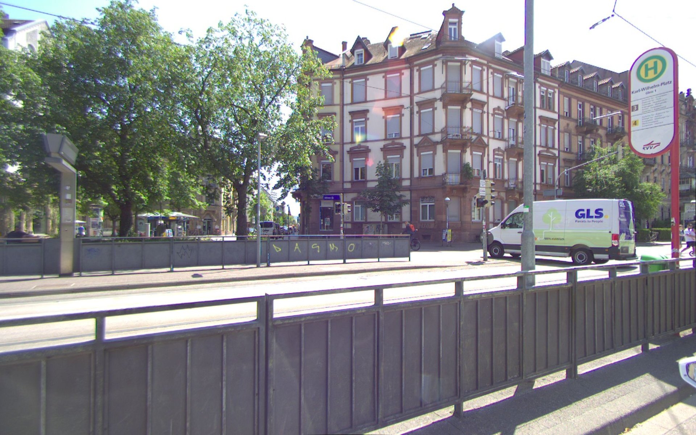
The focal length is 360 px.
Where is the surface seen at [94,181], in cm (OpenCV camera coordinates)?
(-1328, -193, 1847)

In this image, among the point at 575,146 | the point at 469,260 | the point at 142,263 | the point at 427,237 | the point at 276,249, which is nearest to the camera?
the point at 142,263

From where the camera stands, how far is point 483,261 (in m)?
13.9

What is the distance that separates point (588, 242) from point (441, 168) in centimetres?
1703

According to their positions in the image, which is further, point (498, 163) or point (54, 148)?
point (498, 163)

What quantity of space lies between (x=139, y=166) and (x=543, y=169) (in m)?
35.1

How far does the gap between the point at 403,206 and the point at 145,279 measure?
25.7 metres

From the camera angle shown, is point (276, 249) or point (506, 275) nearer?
point (506, 275)

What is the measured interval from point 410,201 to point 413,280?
74.8 feet

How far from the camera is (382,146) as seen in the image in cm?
3270

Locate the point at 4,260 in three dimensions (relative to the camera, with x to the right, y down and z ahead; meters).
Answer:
(-8.30, 0.93, 8.56)

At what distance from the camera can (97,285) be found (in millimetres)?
7904

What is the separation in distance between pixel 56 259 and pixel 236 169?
14573 mm

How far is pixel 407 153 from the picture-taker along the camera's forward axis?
32.1 metres

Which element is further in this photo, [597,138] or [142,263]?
[597,138]

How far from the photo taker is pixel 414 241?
23225mm

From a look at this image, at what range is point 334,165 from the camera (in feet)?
113

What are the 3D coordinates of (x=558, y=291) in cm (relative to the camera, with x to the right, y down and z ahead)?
(464, 154, 796)

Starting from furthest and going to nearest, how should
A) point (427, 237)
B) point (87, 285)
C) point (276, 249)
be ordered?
point (427, 237) > point (276, 249) > point (87, 285)

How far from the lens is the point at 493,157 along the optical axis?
3281 centimetres

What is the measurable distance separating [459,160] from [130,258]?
85.8ft

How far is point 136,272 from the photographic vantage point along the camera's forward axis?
9.53 metres

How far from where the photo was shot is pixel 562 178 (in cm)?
3820
